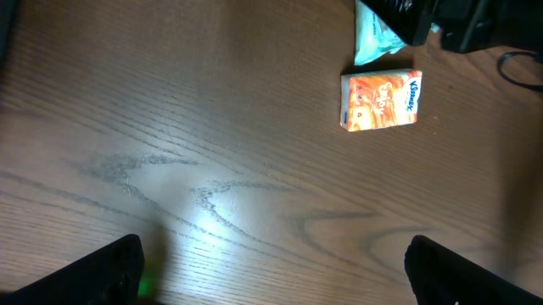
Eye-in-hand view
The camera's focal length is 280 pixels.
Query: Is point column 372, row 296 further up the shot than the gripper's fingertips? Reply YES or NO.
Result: NO
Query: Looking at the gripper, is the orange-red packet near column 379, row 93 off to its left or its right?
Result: right
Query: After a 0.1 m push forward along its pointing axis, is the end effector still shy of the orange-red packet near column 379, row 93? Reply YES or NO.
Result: YES
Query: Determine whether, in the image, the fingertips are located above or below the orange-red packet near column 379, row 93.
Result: below
